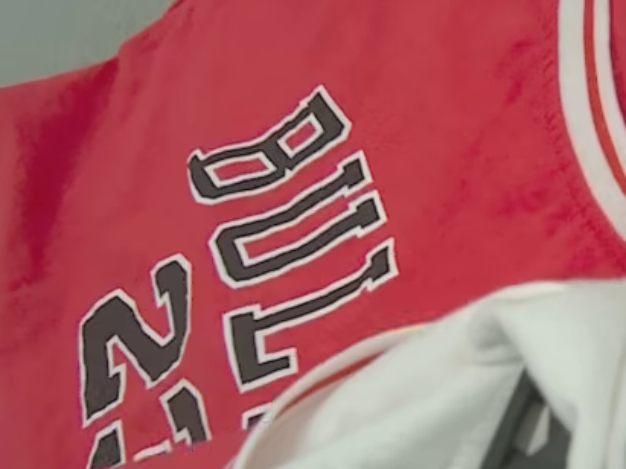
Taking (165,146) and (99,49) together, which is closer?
(165,146)

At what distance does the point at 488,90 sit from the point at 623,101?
0.148 ft

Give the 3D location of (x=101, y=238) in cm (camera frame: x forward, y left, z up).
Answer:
(33.4, 7.9, -0.3)

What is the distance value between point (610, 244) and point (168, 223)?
0.183 meters

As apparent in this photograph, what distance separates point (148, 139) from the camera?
13.02 inches

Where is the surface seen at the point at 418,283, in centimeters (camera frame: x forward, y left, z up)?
(20.6, -2.7, -1.3)

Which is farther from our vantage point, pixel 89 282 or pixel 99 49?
pixel 99 49

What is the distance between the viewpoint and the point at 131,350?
0.298m

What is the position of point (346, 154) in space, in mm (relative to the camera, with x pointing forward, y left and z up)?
(242, -10, 24)

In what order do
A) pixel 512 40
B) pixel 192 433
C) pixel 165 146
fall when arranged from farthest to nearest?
pixel 165 146, pixel 192 433, pixel 512 40

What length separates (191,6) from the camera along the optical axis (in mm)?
338

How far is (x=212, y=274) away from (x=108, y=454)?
0.075 metres

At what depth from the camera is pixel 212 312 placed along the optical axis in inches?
10.61

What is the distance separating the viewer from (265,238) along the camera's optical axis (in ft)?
0.851

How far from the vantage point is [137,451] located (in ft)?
0.916

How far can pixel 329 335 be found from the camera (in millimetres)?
225

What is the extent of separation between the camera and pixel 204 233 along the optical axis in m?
0.284

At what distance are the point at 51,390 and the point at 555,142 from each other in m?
0.231

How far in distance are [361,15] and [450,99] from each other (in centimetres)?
5.6

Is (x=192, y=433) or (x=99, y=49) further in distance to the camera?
(x=99, y=49)

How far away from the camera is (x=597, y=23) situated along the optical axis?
6.99 inches

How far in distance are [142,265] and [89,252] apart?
1.54 inches

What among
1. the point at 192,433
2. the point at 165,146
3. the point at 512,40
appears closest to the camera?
the point at 512,40
